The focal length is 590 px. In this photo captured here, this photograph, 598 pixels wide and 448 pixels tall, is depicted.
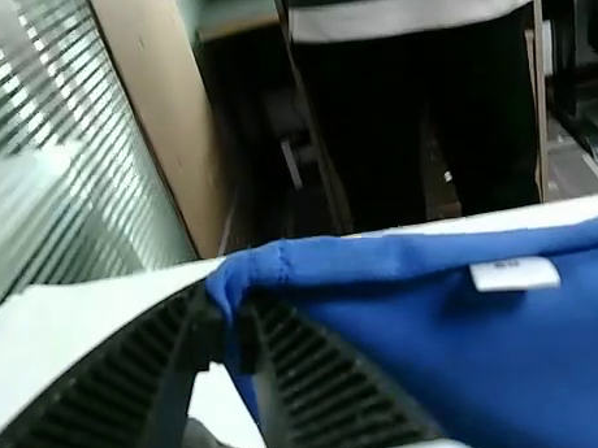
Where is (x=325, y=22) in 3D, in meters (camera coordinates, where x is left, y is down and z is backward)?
(-0.044, -0.333, -0.963)

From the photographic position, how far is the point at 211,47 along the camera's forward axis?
192.8 centimetres

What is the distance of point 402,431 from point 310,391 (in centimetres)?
1.6

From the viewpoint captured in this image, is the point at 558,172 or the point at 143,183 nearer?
the point at 143,183

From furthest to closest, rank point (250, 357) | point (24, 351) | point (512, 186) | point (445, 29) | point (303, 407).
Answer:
point (512, 186)
point (445, 29)
point (24, 351)
point (250, 357)
point (303, 407)

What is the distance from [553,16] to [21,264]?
6.116 feet

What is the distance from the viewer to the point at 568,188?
5.583 feet

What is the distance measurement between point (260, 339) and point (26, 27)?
3.535 feet

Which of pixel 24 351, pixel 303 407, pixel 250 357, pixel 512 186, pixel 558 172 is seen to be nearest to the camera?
pixel 303 407

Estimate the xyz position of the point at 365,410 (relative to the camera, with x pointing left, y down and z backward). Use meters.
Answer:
(-0.010, 0.028, -0.092)

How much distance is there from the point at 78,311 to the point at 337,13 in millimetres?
611

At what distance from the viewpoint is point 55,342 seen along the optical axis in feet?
2.129

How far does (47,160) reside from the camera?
0.985 m

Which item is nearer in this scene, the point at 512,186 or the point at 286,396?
the point at 286,396

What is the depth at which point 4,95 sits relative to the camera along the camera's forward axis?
91.1cm

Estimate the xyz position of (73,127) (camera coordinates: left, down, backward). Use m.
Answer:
(0.427, -0.182, -1.079)

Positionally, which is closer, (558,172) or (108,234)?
(108,234)

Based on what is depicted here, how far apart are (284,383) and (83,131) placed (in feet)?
3.649

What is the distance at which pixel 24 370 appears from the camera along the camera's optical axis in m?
0.623

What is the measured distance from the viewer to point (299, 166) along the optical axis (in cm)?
214.6

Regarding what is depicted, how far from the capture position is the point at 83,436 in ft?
0.274

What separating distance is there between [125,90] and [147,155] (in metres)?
0.159

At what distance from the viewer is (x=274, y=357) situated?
10.5cm
